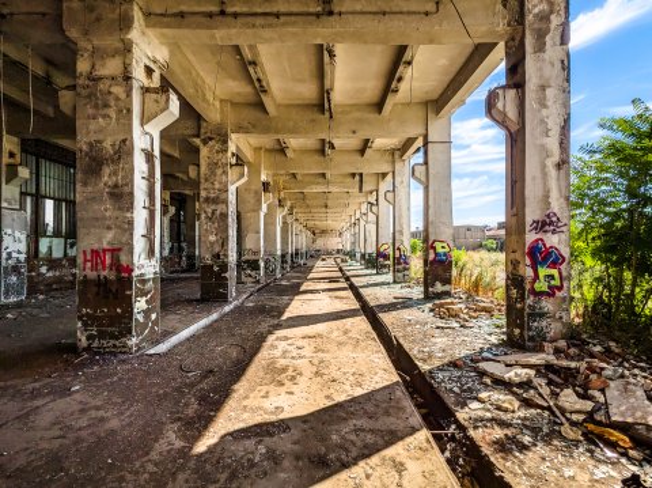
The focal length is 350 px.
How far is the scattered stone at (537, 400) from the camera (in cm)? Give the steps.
Edges: (522, 396), (548, 405)
Actual size ≈ 23.0 cm
Size in pixels = √((548 - 522)² + (405 - 396)²) = 28 px
Distance = focal length · actual size / size in pixels = 350 · 23.0 / 28 = 287.5 cm
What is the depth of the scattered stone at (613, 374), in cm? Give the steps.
Edges: (602, 374), (624, 371)
Actual size ≈ 21.4 cm
Size in pixels = √((624 - 602)² + (374 - 371)²) = 22 px
Distance = focal length · actual size / size in pixels = 350 · 21.4 / 22 = 340.5 cm
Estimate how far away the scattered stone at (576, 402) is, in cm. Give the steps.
Edges: (559, 393), (589, 412)
Actual size ≈ 29.1 cm
Size in pixels = √((589 - 559)² + (412 - 393)²) = 36 px
Distance = focal length · actual size / size in pixels = 350 · 29.1 / 36 = 282.9 cm
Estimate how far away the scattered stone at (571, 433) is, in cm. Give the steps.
Edges: (560, 428), (582, 437)
Actual size ≈ 17.5 cm
Size in pixels = √((582 - 560)² + (437 - 428)²) = 24 px
Distance = focal length · actual size / size in pixels = 350 · 17.5 / 24 = 255.2 cm
